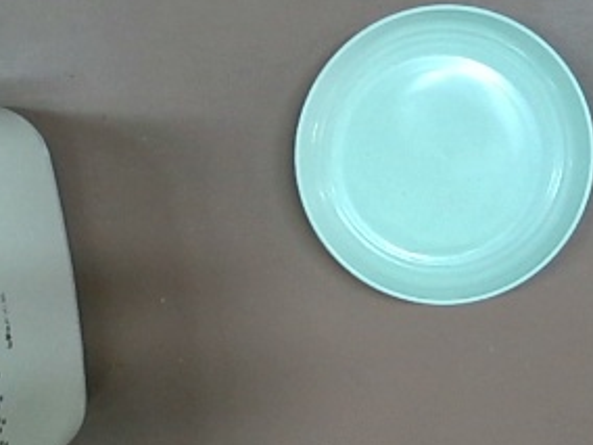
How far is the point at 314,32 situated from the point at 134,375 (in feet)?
0.907

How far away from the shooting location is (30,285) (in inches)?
19.70

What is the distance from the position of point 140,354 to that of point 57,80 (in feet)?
0.664

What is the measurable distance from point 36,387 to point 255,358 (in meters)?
0.156

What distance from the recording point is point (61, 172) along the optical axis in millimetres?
582

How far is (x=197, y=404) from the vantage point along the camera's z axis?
0.598 meters

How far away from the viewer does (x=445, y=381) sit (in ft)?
1.907

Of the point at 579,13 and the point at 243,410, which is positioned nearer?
the point at 579,13

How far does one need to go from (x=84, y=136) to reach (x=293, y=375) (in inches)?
8.83

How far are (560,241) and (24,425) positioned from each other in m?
0.357

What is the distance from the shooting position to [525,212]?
1.804ft

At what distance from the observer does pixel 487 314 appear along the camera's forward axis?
0.572 meters

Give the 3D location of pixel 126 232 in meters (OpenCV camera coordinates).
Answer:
(-0.119, 0.007, 0.584)

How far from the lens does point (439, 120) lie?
1.797 ft

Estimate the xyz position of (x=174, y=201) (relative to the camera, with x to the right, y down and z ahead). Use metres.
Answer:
(-0.085, -0.015, 0.578)

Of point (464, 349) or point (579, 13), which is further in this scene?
point (464, 349)

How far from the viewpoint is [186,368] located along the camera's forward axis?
0.595m

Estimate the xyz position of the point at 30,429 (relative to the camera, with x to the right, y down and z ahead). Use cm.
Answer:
(-15.4, 12.0, 48.6)

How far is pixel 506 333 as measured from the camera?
57.2 cm

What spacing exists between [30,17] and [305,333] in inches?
11.49
